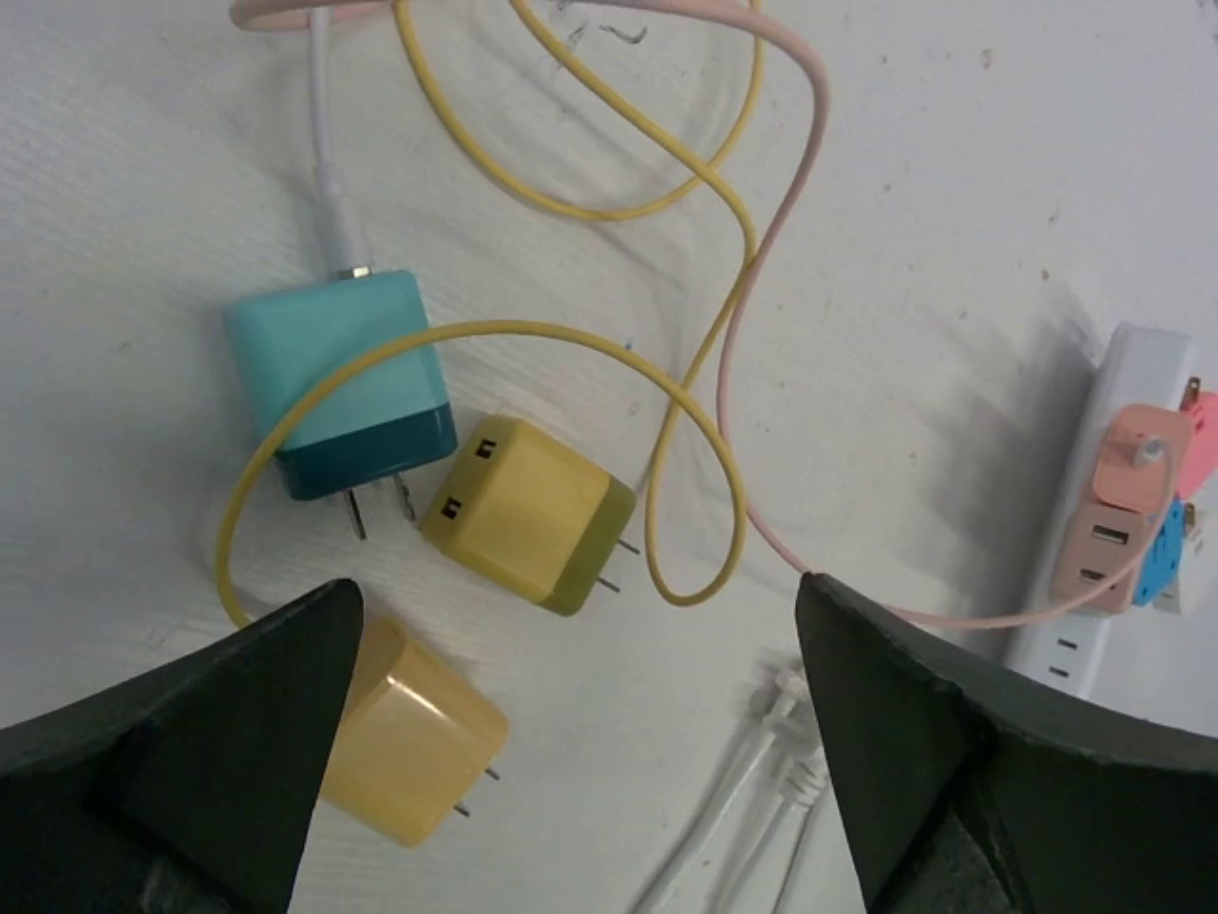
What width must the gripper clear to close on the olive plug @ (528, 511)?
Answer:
Somewhere near 49 millimetres.
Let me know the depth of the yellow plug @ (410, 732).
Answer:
182 millimetres from the camera.
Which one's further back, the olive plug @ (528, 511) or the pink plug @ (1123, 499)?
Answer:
The pink plug is the farther one.
